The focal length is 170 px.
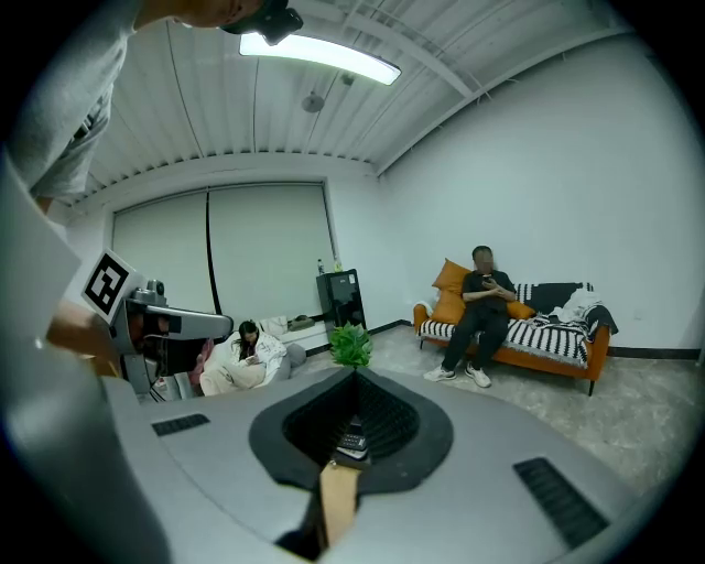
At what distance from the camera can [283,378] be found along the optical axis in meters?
1.452

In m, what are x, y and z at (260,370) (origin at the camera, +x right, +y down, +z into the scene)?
(-0.880, 0.806, 1.355)

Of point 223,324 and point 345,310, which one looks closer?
point 223,324

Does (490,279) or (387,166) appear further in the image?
(387,166)

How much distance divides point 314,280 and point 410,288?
61.11 inches

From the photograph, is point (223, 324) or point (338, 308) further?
point (338, 308)

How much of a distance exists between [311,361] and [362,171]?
3.112 m

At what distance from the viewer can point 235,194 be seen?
6.346 feet

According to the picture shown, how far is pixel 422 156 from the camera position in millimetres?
1939

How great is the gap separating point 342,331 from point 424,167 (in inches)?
96.84

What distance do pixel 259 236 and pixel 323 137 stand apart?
5.400 feet

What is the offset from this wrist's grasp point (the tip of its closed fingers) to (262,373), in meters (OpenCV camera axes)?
(-0.849, 0.781, 1.241)

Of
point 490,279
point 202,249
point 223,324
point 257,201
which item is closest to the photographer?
point 223,324

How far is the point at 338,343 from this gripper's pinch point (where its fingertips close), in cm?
72.1

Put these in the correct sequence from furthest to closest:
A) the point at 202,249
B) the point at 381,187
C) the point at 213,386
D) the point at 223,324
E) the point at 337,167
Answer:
the point at 381,187
the point at 337,167
the point at 202,249
the point at 213,386
the point at 223,324

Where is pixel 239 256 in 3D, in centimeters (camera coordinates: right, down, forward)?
(-154.6, -39.4, 198.7)

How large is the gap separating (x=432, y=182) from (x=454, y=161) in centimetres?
40.6

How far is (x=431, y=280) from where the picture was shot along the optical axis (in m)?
2.304

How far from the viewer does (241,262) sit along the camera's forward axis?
78.68 inches

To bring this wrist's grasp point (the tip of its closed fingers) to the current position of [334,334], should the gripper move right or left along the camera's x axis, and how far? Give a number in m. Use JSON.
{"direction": "left", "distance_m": 0.086}

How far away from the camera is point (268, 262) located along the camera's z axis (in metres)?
2.141

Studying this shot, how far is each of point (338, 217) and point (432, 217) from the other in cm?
135.1

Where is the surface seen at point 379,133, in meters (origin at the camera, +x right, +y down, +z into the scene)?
(0.367, -2.179, 1.902)

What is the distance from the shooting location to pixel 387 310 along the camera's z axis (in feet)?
8.953

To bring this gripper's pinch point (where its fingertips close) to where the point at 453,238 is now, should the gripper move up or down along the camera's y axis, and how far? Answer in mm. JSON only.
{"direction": "up", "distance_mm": 640}

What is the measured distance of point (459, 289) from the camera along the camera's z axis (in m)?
1.610

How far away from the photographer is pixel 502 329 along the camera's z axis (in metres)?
0.950
